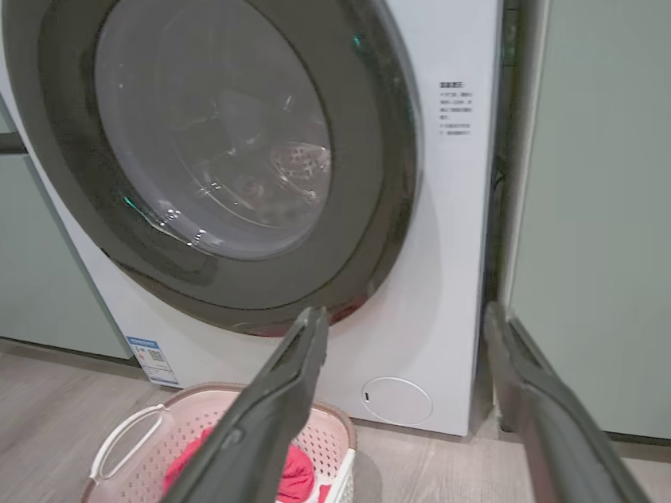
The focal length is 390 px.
Q1. How far is the door at (212,134) from me, looking through this camera? In m, please. Just the number.
A1. 0.502

Q2. How far is point (141,434) from me, looking through this camera? In m, please. Just the number.
A2. 0.563

Q3. How far is point (415,446) from me, looking through this camera? In m, please. Just the number.
A3. 0.636

Q4. How far is point (80,201) from me, looking through this camera? In m, please. Just the number.
A4. 0.562

Q5. How far is point (142,66) from me, looking through this camera? In m, please. Just the number.
A5. 0.477

Q6. How far is point (555,19) from me, looking through this camera? In m, please. Just the number.
A6. 0.300

